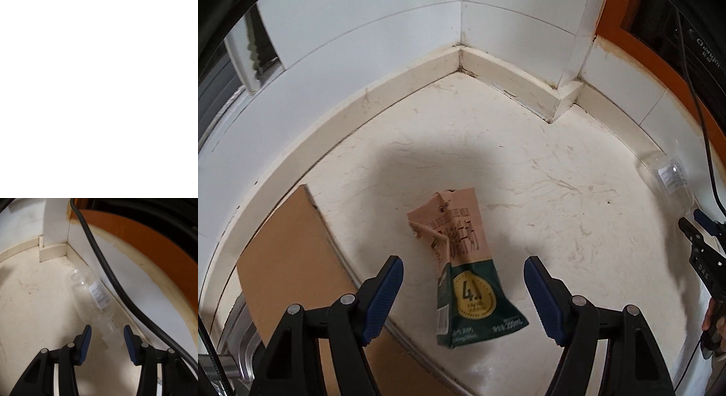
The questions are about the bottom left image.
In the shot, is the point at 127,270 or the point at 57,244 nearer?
the point at 127,270

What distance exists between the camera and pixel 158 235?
6.5 centimetres

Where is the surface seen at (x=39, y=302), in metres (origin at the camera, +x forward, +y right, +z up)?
(0.157, -0.118, -0.009)

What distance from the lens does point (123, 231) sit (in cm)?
9.6

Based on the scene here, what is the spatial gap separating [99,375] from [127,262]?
0.17 metres

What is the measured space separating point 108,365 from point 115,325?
0.07m

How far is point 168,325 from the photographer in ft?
0.29

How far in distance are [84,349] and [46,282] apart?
175mm

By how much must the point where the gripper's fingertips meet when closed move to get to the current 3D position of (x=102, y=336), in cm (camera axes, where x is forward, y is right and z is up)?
(2.0, -0.8, -2.1)

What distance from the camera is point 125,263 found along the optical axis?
114 mm

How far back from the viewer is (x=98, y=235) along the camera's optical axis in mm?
132

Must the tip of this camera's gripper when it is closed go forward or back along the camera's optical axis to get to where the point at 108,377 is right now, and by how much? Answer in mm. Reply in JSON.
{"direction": "back", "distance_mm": 21}

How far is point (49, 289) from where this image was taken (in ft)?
0.59

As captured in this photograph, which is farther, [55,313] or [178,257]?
[55,313]

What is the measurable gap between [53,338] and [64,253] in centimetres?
26.1

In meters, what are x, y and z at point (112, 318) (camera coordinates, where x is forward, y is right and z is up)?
(0.167, 0.024, -0.040)

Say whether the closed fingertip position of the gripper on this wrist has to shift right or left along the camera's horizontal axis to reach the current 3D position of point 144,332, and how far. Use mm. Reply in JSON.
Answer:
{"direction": "right", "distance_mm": 59}

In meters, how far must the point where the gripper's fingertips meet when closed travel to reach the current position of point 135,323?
0.05

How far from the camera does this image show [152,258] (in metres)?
0.08

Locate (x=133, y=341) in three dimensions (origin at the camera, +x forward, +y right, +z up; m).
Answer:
(0.080, 0.034, -0.044)

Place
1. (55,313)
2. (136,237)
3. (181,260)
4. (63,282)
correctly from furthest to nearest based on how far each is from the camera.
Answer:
(63,282), (55,313), (136,237), (181,260)

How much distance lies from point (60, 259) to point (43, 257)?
0.07 metres

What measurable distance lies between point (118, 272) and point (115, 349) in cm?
12.2

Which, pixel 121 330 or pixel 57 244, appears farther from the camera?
pixel 57 244

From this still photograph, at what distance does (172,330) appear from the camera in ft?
0.28

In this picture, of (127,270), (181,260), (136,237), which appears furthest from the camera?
(127,270)

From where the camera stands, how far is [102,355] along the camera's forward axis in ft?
0.41
